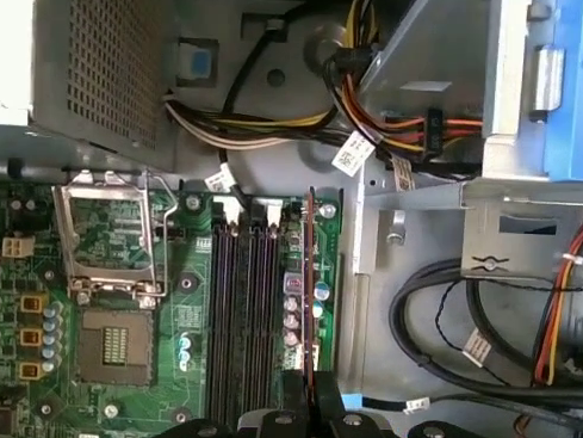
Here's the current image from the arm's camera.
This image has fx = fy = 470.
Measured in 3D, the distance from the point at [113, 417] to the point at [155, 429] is 1 in.
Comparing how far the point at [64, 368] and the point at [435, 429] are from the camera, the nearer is the point at [435, 429].
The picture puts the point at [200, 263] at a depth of 10 in.
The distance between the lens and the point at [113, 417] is 10 in.
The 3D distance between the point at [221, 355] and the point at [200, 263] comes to 2 in.
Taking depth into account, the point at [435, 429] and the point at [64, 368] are 9 in apart.
